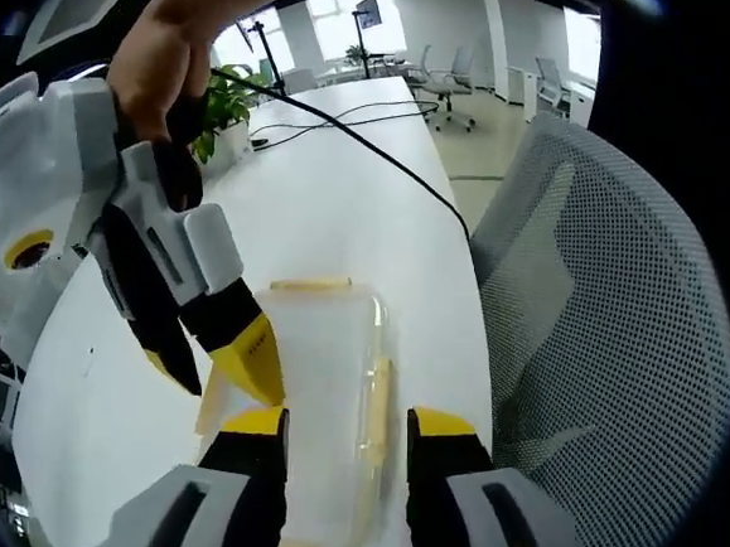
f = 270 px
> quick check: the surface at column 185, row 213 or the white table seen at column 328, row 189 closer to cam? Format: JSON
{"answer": "surface at column 185, row 213"}
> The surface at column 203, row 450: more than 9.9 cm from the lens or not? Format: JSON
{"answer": true}
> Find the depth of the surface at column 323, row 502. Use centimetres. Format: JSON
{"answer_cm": 14.0}
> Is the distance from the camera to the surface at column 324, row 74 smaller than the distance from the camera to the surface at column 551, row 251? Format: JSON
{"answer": false}
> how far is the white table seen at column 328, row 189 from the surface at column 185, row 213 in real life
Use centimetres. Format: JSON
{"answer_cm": 36.4}
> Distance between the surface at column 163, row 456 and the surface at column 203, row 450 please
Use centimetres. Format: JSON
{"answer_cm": 6.1}
